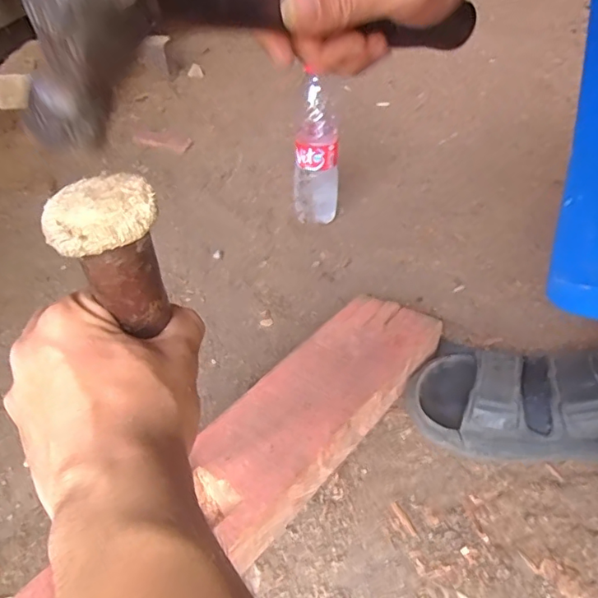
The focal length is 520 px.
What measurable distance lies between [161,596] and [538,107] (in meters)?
1.173

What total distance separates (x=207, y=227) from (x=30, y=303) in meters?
0.273

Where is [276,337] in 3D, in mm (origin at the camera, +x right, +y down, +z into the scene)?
(-26, 45, 604)

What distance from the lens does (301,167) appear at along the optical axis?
0.728m

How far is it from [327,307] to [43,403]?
0.461 meters

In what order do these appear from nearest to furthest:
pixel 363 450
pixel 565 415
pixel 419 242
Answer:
pixel 565 415
pixel 363 450
pixel 419 242

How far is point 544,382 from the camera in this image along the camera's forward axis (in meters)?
0.463

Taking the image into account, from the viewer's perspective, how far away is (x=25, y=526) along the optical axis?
43.7 centimetres

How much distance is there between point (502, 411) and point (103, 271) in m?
0.364

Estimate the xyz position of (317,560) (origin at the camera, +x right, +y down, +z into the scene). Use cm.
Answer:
(1.4, 20.3, 40.7)

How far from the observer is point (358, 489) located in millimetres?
456

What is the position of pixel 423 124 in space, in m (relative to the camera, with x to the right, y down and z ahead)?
(0.240, -0.338, 1.024)

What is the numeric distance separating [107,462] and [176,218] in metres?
0.661

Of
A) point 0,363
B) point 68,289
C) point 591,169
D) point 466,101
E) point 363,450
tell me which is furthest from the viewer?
point 466,101

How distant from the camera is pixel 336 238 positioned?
0.752m

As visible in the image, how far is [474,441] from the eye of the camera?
46.3 cm

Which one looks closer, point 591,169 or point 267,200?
point 591,169

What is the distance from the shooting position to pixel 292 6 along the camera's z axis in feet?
0.716

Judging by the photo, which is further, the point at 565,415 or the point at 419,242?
the point at 419,242

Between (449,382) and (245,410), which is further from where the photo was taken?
(449,382)

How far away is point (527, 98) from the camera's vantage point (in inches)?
42.85

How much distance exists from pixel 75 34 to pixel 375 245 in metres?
0.612

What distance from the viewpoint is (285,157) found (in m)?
0.958
